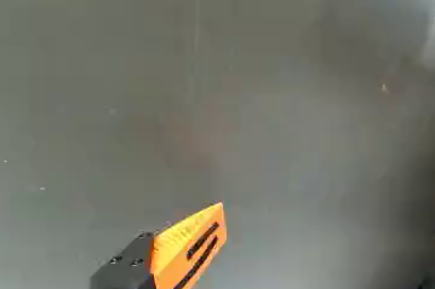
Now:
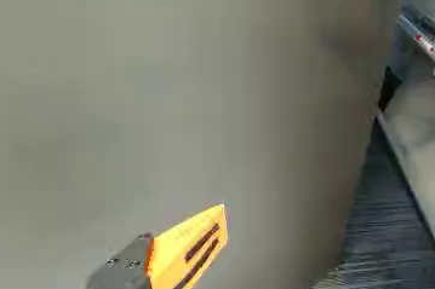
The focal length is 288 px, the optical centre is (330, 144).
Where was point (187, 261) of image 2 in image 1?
on the gripper
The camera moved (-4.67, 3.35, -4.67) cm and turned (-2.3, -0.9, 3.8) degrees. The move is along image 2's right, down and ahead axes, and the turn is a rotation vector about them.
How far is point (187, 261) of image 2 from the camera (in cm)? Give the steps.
Same point in image 1: it moves with the camera, so can't triangulate
Estimated depth ≈ 14.3 cm
